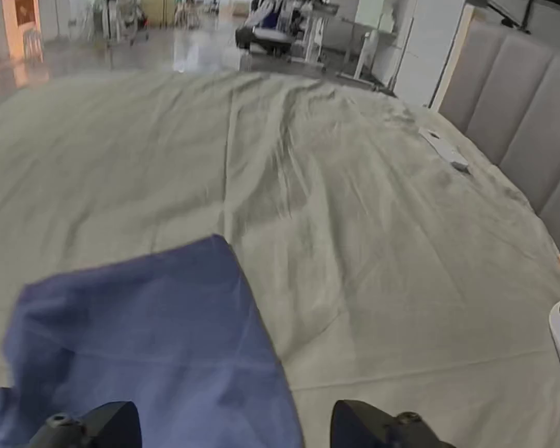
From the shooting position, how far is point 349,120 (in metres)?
0.541

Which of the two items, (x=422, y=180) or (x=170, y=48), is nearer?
(x=422, y=180)

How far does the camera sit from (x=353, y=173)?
14.86 inches

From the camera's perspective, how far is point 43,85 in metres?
0.588

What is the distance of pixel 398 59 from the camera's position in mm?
2795

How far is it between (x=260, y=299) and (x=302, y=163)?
21.2cm

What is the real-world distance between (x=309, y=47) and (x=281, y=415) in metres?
4.243

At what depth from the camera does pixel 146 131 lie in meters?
0.381

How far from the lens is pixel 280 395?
0.155 meters

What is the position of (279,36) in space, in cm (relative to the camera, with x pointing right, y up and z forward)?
(7.4, 240.9, 333.4)

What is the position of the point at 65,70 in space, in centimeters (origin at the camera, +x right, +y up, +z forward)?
(-256.2, 211.5, 276.4)

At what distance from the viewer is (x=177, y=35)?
4.465m

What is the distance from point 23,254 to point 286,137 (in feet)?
1.183

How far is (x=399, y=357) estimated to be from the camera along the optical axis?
0.637ft

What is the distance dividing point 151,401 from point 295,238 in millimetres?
178

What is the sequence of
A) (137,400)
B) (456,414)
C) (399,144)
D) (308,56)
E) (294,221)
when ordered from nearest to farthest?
(137,400) < (456,414) < (294,221) < (399,144) < (308,56)

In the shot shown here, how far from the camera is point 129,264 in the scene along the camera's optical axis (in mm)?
206

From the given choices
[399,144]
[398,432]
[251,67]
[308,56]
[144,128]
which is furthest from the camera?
[308,56]

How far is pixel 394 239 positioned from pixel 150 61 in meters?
3.623

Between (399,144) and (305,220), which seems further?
(399,144)

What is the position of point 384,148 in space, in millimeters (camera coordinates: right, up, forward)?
(177, 130, 472)

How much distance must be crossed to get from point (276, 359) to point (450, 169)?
47.4 cm

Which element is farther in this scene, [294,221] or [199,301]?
[294,221]
